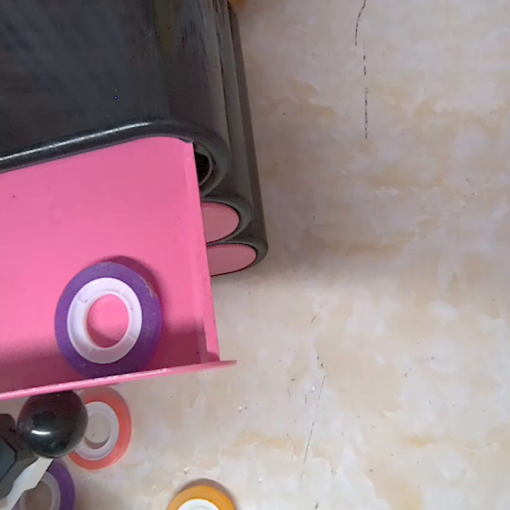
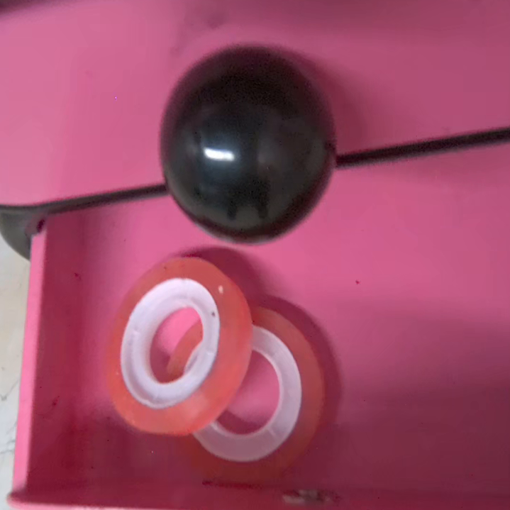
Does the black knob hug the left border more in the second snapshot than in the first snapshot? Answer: no
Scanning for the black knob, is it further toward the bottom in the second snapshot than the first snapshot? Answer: no
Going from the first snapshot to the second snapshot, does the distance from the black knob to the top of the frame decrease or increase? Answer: decrease
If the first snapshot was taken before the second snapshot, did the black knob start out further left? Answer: yes
